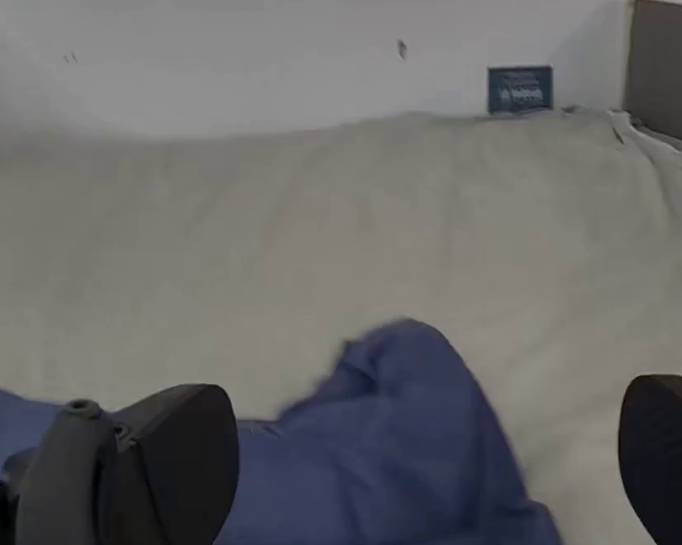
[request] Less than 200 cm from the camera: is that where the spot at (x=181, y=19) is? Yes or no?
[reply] yes
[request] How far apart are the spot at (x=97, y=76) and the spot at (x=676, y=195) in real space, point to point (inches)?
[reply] 57.2 in
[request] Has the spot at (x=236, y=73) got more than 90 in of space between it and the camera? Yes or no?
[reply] no
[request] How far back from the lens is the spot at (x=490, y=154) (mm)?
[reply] 851 mm
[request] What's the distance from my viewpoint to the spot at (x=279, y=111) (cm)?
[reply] 119.8 cm
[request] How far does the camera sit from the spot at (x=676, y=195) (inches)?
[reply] 23.6 in
